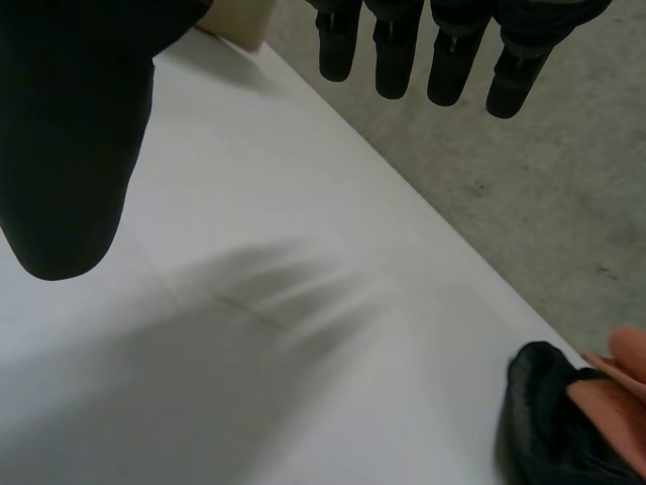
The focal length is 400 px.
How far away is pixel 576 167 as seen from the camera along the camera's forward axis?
0.556 metres

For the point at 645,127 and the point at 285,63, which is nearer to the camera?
the point at 645,127

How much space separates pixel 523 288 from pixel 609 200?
16.9cm

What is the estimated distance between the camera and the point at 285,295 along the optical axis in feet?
0.820

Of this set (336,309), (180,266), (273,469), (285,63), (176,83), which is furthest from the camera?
(285,63)

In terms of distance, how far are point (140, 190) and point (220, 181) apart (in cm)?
7.1

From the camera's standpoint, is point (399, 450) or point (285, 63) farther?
point (285, 63)

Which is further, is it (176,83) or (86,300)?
(176,83)

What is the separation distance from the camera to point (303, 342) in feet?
0.755

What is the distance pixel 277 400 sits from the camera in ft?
0.624

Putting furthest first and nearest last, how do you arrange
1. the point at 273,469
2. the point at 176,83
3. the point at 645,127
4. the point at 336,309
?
the point at 645,127 → the point at 176,83 → the point at 336,309 → the point at 273,469

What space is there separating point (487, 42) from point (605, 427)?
0.548 m

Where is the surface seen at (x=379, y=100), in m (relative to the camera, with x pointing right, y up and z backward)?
(0.104, 0.243, -0.696)

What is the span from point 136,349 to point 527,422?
28.0cm

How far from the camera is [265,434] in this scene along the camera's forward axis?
173 mm

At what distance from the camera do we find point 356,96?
2.354ft

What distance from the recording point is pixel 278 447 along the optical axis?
17.3 centimetres

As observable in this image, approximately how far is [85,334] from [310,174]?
0.957 ft

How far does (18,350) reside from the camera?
0.139 m

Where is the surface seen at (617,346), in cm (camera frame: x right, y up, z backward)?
(24.6, -8.8, -32.5)

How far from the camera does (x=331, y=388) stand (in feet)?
0.713

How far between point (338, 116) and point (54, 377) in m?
0.658

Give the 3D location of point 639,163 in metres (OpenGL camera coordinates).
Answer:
(0.422, 0.100, -0.519)
